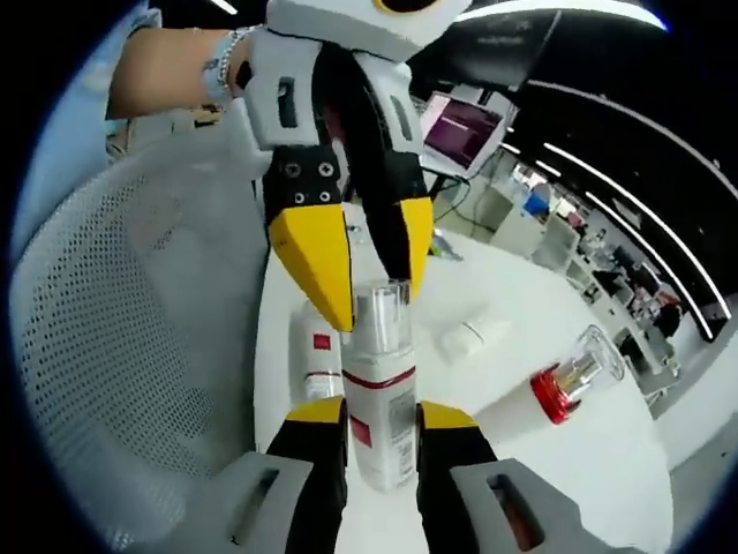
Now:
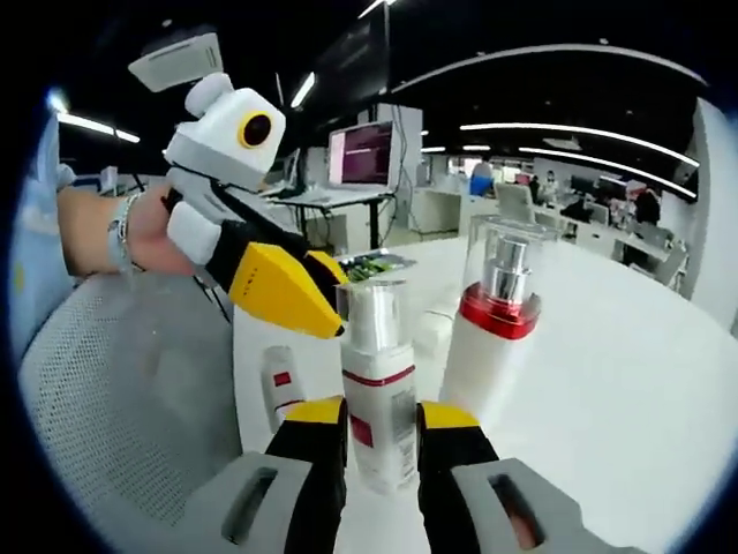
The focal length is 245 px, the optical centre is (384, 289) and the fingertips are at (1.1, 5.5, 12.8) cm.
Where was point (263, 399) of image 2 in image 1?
[287, 362]
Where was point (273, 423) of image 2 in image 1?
[299, 391]
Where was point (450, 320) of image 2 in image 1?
[481, 341]
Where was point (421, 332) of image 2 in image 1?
[453, 344]
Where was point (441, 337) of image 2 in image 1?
[468, 356]
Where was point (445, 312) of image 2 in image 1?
[478, 331]
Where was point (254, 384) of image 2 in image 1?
[280, 339]
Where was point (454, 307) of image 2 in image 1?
[486, 331]
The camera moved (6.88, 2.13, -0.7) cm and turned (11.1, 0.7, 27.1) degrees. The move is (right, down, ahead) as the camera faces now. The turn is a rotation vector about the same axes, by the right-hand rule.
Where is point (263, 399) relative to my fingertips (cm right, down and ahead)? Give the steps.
Match in image 1: (287, 362)
Lens distortion: too large to triangulate
Depth by eye ≈ 19.6 cm
Right of the camera ≈ -11.6 cm
Down from the camera ≈ 10.6 cm
Offset = (right, down, depth) - fingertips = (-11.6, 10.6, 19.6) - (1.1, 5.5, 12.8) = (-12.7, 5.1, 6.8) cm
Between the fingers? no
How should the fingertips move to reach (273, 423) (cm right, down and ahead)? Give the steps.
Match in image 1: (299, 391)
Lens distortion: too large to triangulate
Depth by eye ≈ 16.7 cm
Right of the camera ≈ -9.2 cm
Down from the camera ≈ 11.2 cm
Offset = (right, down, depth) - fingertips = (-9.2, 11.2, 16.7) - (1.1, 5.5, 12.8) = (-10.3, 5.7, 3.9) cm
Between the fingers? no
